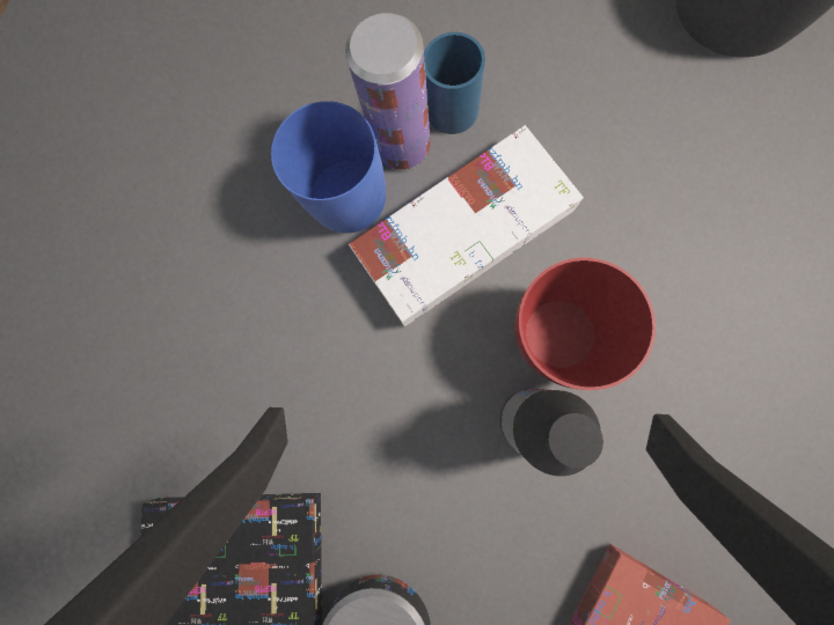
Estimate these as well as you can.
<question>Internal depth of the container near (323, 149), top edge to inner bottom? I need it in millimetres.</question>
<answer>86</answer>
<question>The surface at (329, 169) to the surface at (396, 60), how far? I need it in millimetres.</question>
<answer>154</answer>
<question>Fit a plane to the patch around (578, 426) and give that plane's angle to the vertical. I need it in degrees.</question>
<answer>90</answer>
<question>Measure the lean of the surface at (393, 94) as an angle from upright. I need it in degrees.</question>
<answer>0</answer>
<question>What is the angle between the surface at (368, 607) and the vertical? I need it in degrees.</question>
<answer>90</answer>
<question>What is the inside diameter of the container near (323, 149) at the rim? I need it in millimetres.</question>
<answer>78</answer>
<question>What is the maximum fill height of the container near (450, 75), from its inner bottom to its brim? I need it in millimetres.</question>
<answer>65</answer>
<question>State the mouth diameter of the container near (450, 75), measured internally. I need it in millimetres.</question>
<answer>45</answer>
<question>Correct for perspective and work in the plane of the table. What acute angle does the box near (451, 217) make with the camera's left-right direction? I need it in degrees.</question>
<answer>34</answer>
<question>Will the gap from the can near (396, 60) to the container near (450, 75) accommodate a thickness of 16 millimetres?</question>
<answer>nope</answer>
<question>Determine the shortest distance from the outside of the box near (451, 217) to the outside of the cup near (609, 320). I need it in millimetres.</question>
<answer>40</answer>
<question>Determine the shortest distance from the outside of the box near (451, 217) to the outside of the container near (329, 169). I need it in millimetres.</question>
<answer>12</answer>
